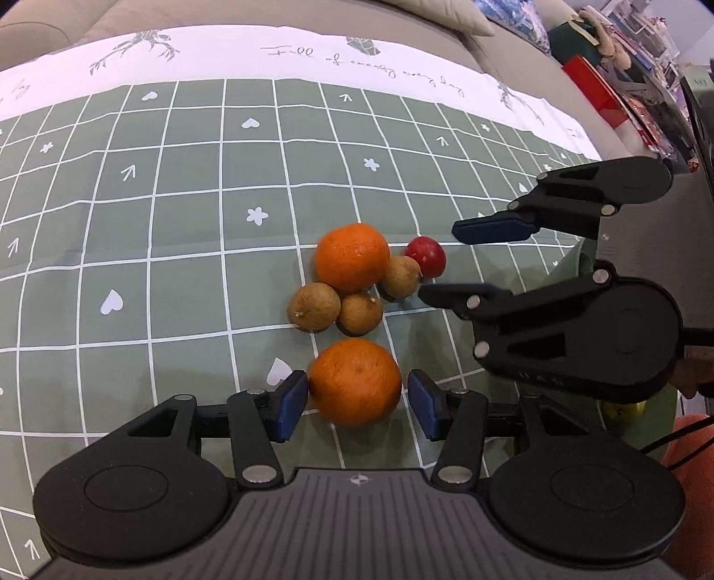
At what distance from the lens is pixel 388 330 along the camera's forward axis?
20.7 centimetres

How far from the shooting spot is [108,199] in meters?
0.171

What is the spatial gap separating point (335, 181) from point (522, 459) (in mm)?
221

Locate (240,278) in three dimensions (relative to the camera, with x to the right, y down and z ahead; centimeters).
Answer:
(-6.9, -1.2, 18.6)

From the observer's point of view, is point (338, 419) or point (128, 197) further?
point (128, 197)

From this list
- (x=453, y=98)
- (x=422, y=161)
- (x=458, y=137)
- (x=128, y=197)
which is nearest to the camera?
(x=128, y=197)

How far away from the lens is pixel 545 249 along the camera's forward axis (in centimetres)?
29.9

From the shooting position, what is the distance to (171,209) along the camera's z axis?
0.186 meters

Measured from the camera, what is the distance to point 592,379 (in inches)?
3.51

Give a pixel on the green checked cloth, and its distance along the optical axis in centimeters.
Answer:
[134, 268], 16.4 centimeters

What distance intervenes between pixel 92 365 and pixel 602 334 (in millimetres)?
238

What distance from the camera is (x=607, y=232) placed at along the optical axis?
11.3cm

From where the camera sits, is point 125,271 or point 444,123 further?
point 444,123

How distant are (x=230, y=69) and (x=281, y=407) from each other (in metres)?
0.322

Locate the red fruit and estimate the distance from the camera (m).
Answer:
[427, 257], 0.213 m

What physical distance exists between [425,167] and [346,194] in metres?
0.091

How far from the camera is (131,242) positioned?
16.9 centimetres

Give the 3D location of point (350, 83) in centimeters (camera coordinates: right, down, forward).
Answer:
(-0.9, -22.9, 30.2)

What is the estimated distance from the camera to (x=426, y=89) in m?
0.349
